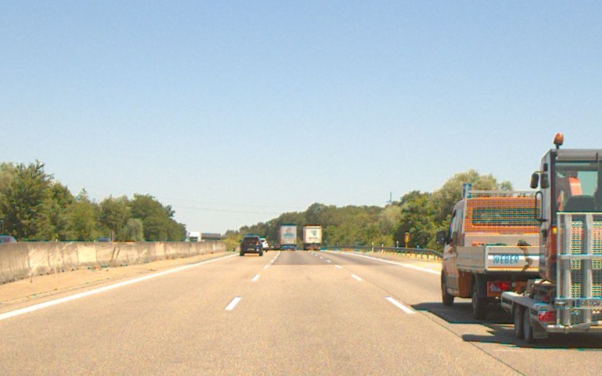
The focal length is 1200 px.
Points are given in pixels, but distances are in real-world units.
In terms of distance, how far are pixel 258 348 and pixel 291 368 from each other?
7.81 ft

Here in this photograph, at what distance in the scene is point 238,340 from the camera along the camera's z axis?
1742 cm

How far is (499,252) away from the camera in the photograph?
782 inches

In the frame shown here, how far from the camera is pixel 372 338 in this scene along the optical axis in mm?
17926

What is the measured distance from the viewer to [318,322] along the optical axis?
21.0 meters

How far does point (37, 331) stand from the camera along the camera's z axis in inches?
745

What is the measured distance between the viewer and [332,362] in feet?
47.2

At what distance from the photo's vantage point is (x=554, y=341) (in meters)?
16.0

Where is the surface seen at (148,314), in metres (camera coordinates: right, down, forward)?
(-2.94, 2.33, 23.04)

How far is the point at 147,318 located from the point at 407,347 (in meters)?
6.99

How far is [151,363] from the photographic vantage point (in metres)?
14.1

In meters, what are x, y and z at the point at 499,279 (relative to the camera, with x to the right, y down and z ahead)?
(3.49, 1.54, 20.97)

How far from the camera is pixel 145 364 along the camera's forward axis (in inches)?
556

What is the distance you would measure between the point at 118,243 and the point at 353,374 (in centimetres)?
4802

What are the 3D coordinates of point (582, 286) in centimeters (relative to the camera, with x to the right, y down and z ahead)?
(364, 122, 1538)
